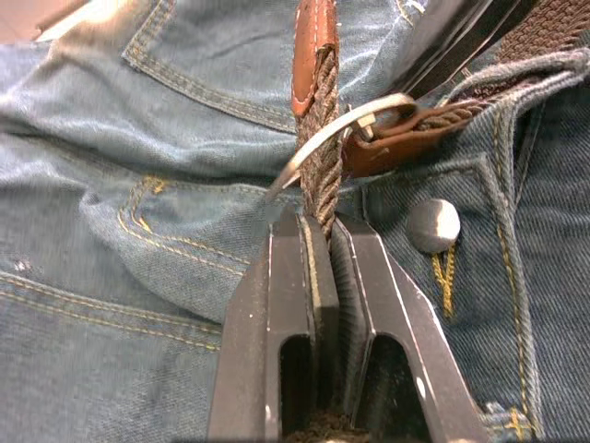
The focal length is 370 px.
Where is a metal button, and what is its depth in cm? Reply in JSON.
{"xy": [434, 224], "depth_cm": 9.2}
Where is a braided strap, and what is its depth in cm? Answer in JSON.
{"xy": [321, 157], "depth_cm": 8.6}
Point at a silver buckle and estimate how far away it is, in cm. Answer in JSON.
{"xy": [369, 111], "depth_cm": 8.8}
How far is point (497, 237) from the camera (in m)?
0.085
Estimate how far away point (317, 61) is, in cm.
9.1
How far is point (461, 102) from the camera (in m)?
0.089
